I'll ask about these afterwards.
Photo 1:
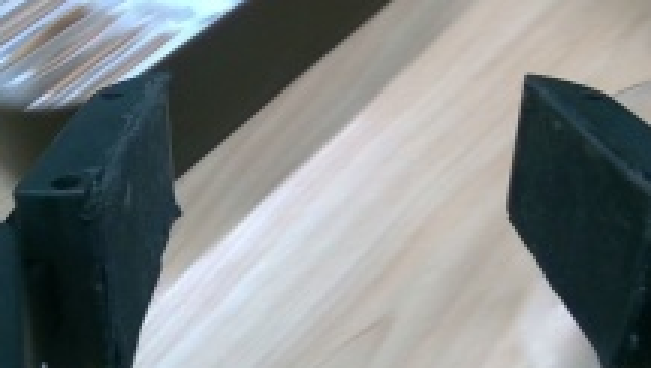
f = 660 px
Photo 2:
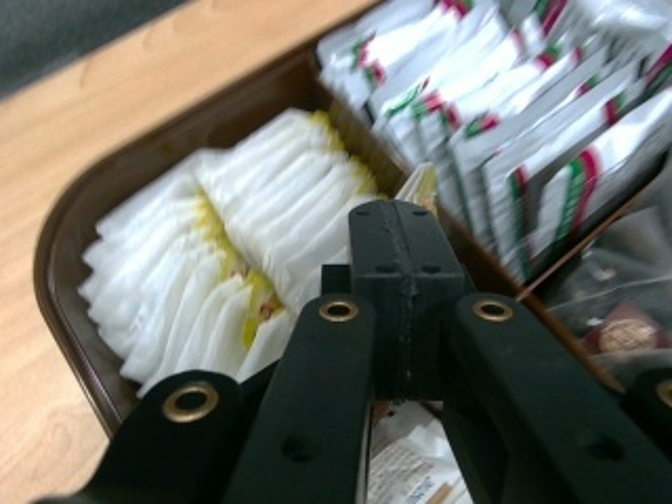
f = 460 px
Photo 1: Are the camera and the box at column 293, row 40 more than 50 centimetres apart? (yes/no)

No

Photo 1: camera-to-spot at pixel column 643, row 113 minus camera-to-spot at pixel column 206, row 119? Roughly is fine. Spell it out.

Four centimetres

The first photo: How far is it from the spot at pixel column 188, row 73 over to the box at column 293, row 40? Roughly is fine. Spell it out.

Six centimetres

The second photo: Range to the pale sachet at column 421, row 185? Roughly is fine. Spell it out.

Seventeen centimetres

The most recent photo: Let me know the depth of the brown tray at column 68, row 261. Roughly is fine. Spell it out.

Sixteen centimetres

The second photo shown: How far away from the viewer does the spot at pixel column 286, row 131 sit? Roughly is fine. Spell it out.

Nineteen centimetres

